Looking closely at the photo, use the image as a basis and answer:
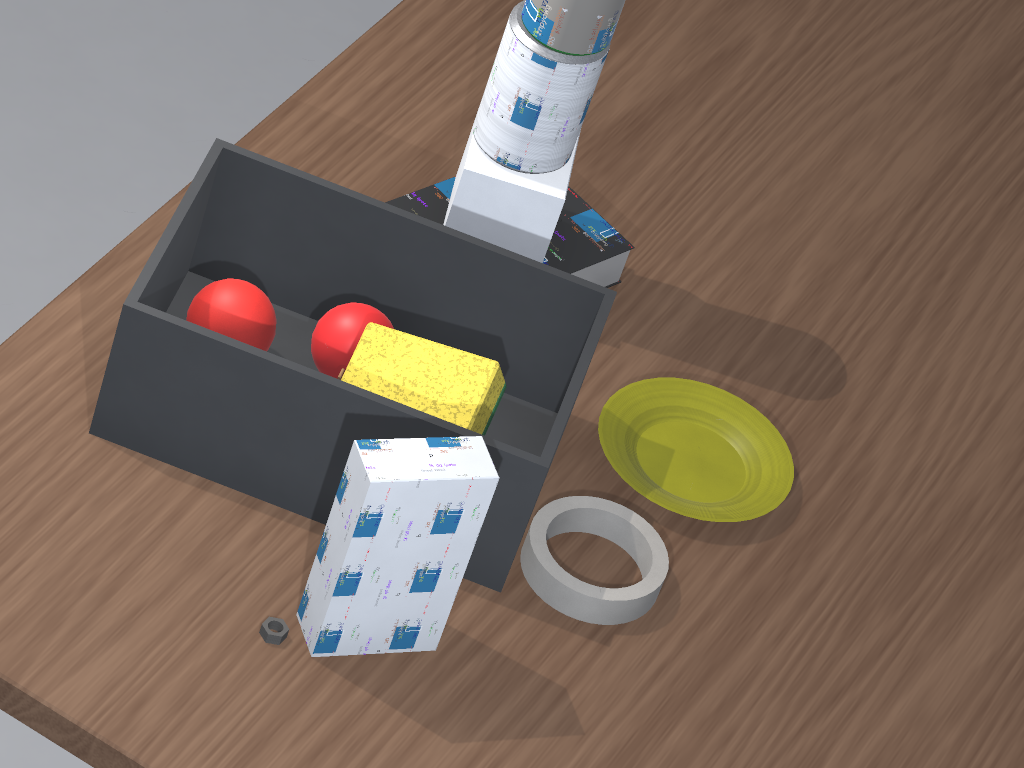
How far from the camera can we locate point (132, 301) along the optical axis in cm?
251.4

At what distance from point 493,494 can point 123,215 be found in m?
1.430

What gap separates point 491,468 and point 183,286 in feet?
1.281

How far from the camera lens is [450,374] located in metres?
2.589

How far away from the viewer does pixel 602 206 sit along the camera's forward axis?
2.920 meters

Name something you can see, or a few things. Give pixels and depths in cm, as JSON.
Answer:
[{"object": "plate", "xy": [696, 449], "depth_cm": 273.6}, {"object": "nut", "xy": [276, 626], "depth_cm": 249.6}]

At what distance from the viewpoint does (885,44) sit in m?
3.182

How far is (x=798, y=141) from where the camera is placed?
304.9cm

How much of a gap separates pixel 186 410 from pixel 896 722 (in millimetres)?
526

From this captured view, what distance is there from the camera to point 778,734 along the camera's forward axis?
8.374 ft

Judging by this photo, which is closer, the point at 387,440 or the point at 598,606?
the point at 387,440

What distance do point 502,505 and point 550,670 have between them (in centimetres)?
11.5

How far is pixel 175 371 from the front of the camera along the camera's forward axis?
253.4cm

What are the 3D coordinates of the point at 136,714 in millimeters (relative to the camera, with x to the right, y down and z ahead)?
(-238, 209, 2412)

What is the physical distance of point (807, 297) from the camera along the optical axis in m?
2.905

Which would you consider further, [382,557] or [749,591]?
[749,591]

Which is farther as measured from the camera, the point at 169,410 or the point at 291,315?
the point at 291,315

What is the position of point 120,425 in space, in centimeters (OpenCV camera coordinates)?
(-26.5, 2.8, 257.6)
